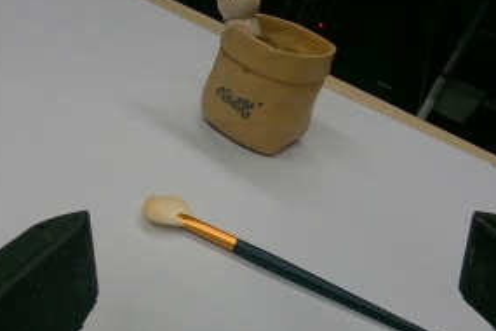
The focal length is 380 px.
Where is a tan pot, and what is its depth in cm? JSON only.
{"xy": [268, 72], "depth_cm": 23.9}
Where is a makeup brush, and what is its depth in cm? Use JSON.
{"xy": [164, 208], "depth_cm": 20.2}
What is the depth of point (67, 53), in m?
0.34
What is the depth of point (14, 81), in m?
0.29
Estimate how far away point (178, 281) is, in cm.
18.1
